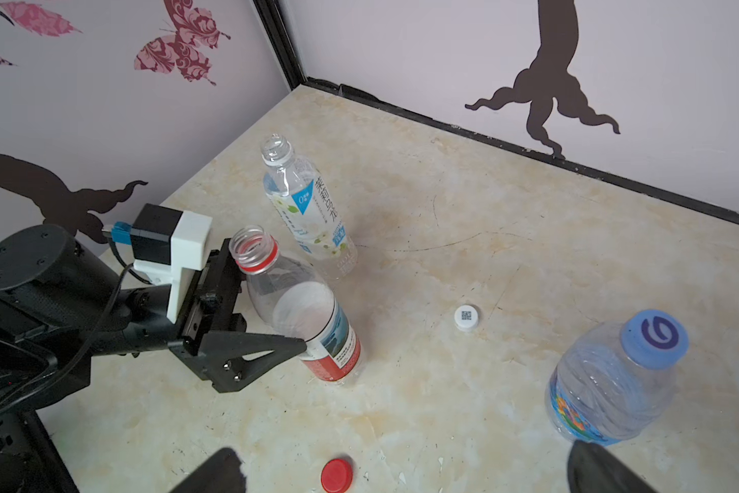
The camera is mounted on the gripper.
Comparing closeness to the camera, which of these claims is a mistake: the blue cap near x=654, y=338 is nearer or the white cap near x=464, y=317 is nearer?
the white cap is nearer
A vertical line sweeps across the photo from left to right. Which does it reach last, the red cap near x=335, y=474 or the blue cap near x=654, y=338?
the blue cap
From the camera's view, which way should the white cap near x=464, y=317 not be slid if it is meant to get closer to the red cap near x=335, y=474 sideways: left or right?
right
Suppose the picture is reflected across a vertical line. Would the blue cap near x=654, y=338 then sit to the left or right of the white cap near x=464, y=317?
left
